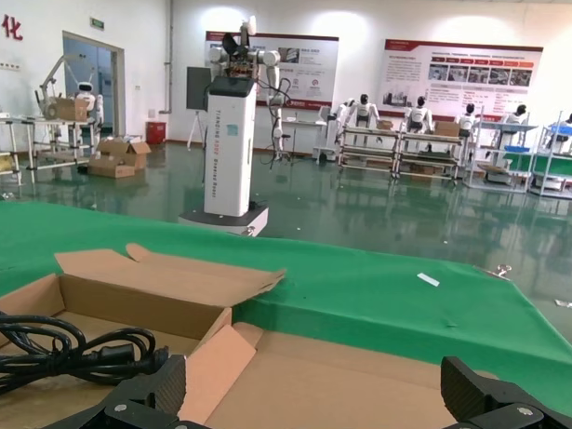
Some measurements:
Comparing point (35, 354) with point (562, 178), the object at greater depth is point (562, 178).
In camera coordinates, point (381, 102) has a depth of 20.7 feet.
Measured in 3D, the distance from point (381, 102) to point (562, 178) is 9.6 feet.
